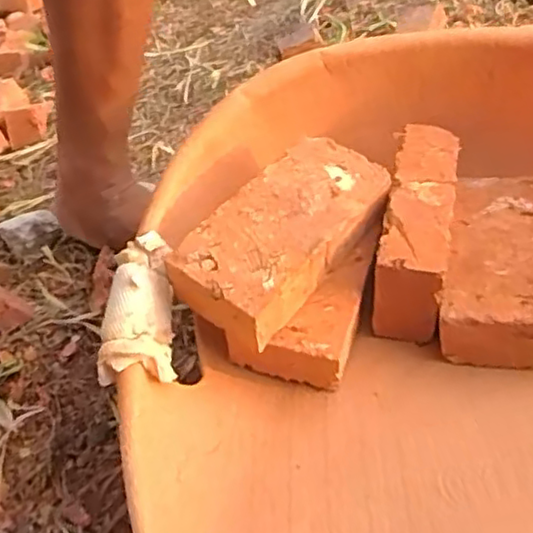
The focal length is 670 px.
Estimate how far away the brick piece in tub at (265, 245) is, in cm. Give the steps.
Opposite edges: (347, 148), (203, 319)
Real size: about 15.2 cm
Size in the image = sqrt((347 - 203)^2 + (319 - 148)^2) = 224 px
Distance = focal length * real size / size in the image = 670 * 15.2 / 224 = 45.5 cm
